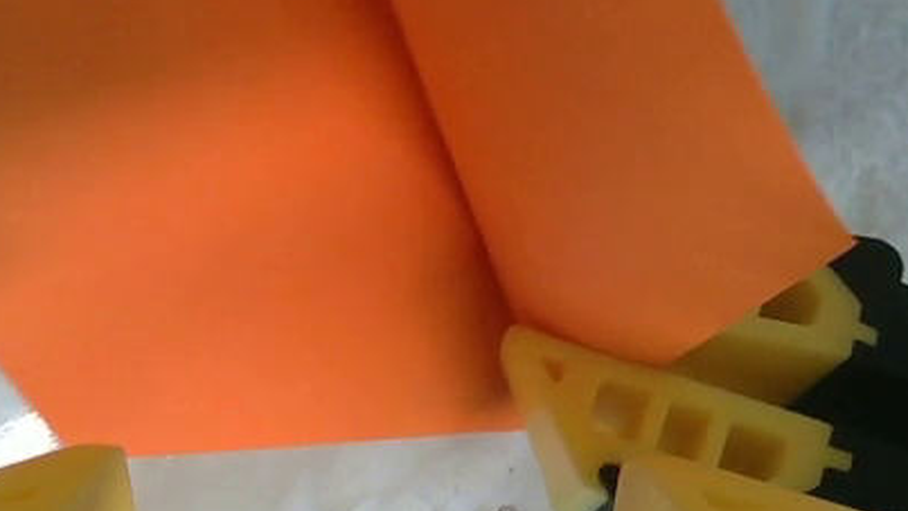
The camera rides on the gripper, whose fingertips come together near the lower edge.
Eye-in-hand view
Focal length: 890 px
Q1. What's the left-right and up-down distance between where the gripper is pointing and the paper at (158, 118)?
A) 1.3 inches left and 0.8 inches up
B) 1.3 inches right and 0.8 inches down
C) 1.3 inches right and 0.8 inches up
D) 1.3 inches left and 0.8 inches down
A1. A

